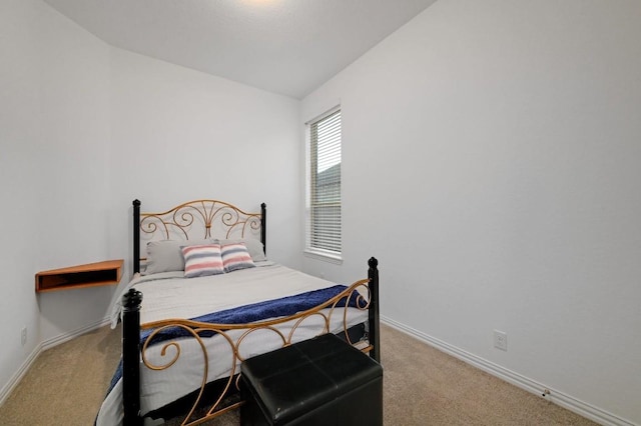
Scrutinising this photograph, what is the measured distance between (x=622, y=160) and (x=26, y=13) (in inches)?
163

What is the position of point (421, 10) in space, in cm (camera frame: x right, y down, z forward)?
(89, -180, 240)

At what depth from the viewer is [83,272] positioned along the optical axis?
250 centimetres

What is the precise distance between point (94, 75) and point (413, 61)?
3155 millimetres

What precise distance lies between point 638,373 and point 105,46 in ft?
15.9

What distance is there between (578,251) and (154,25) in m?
3.78

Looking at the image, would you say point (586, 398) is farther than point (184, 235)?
No

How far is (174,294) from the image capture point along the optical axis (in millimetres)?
2027

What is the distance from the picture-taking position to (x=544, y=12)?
1688 millimetres

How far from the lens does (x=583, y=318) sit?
5.08 ft

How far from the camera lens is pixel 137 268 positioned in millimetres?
2934

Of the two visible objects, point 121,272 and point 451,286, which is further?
point 121,272

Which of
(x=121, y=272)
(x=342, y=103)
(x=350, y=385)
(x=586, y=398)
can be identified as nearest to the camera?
(x=350, y=385)

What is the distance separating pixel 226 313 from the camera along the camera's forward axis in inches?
60.4

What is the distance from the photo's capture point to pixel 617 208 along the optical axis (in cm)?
144

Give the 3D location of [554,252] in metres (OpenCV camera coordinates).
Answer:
(1.43, 0.24, 1.65)

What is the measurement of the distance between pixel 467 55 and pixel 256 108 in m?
2.68

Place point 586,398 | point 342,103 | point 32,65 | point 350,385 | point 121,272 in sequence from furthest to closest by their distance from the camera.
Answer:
1. point 342,103
2. point 121,272
3. point 32,65
4. point 586,398
5. point 350,385

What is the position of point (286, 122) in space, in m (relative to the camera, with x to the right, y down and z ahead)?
(-0.51, -1.38, 4.10)

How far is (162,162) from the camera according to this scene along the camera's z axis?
3152 mm

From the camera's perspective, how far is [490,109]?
197 cm

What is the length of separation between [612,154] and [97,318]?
428cm

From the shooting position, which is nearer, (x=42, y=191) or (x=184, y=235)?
(x=42, y=191)
